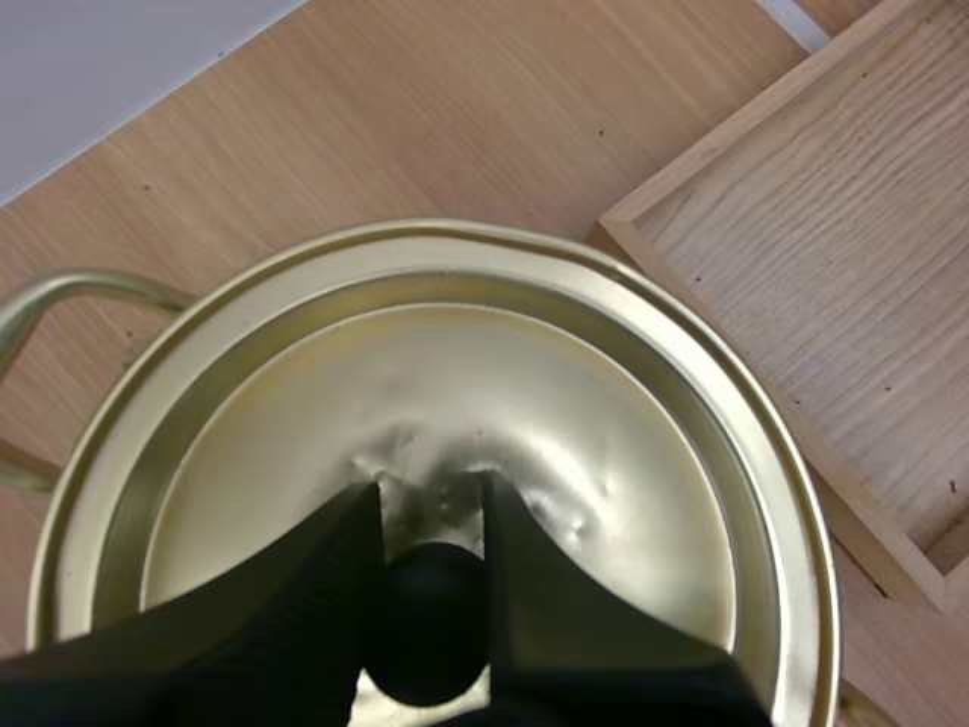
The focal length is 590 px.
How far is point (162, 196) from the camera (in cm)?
21.7
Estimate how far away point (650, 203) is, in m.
0.195
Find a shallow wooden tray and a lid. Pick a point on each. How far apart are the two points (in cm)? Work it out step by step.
Shallow wooden tray: at (809, 226), depth ≈ 21.1 cm
Lid: at (412, 356), depth ≈ 13.7 cm
Gap in the image plane ≈ 14.1 cm
Depth gap = 21.1 − 13.7 = 7.4 cm
Total distance = √(gap in the image plane² + depth gap²) = √(14.1² + 7.4²) = 15.9 cm
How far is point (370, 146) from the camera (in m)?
0.223
